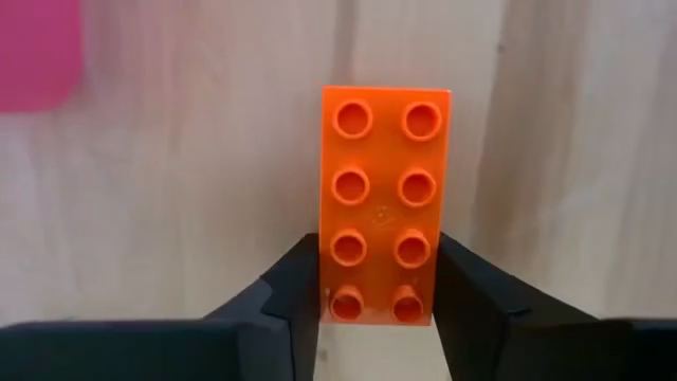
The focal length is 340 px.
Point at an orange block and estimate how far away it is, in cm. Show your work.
Location: (385, 201)
Edge pixels: (379, 323), (387, 88)
Span in the image = √((387 − 379)² + (323 − 88)²) = 235 px
Physical span ≈ 6.4 cm
Depth = focal length × physical span ÷ span in the image = 340 × 6.4 ÷ 235 = 9.3 cm
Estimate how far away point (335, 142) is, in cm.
8.8
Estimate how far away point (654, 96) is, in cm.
10.7
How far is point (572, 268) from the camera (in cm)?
11.9
